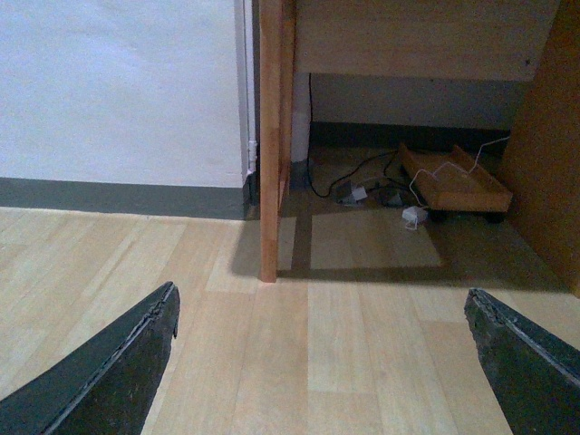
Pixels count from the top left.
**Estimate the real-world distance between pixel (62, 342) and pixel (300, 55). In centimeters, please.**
~89.1 cm.

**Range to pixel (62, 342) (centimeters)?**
~70.0 cm.

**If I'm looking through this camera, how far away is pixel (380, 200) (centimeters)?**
~123.2 cm.

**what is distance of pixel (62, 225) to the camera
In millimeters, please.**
~1083 mm.

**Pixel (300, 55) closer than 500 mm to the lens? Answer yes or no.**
No.

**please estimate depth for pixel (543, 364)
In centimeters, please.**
~7.4 cm.

